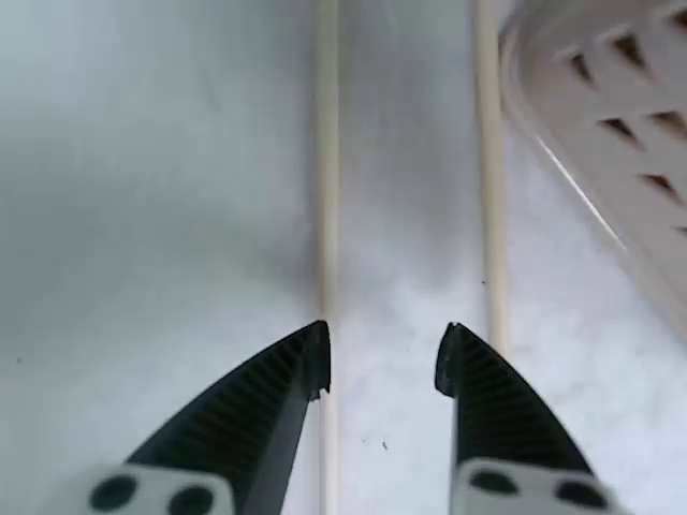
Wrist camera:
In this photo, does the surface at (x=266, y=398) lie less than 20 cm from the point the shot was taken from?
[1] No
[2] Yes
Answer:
[2]
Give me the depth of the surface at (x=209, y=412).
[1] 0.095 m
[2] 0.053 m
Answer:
[1]
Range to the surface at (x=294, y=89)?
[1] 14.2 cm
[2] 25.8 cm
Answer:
[1]
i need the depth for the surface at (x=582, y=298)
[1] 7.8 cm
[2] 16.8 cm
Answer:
[2]
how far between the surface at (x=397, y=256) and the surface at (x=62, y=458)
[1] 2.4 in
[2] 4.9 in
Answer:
[2]
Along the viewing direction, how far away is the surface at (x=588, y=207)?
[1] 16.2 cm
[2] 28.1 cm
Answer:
[1]
